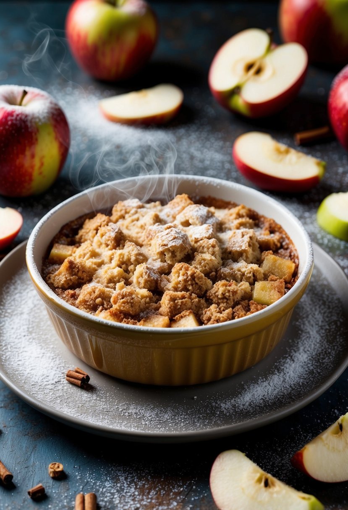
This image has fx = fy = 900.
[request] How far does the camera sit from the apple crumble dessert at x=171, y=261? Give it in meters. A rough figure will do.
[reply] The camera is 0.53 m from the apple crumble dessert at x=171, y=261.
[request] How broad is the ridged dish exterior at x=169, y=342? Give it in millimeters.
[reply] Probably around 144 mm.
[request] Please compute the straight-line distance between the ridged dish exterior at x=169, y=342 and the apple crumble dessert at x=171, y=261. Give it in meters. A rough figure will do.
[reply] Approximately 0.06 m.
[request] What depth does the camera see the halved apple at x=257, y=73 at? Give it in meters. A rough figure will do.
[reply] The halved apple at x=257, y=73 sits about 0.73 m away.
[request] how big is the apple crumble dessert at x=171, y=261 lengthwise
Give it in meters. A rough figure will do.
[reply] Maybe 0.15 m.
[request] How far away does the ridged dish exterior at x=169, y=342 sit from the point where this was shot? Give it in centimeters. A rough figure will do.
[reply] Roughly 49 cm from the viewpoint.
